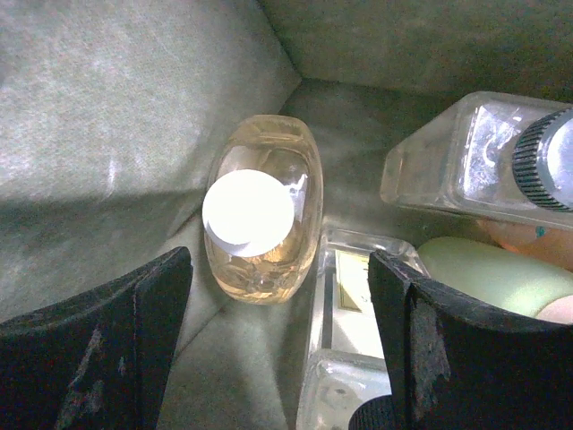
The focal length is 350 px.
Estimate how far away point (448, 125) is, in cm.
14.1
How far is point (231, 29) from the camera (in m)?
0.143
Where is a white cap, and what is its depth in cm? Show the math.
Location: (247, 205)
Edge pixels: (216, 181), (279, 243)
Size in the image = √((279 - 216)² + (243 - 181)²) = 88 px
Real size ≈ 3.0 cm
Depth = focal length × real size / size in the image = 350 × 3.0 / 88 = 11.9 cm
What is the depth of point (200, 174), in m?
0.153
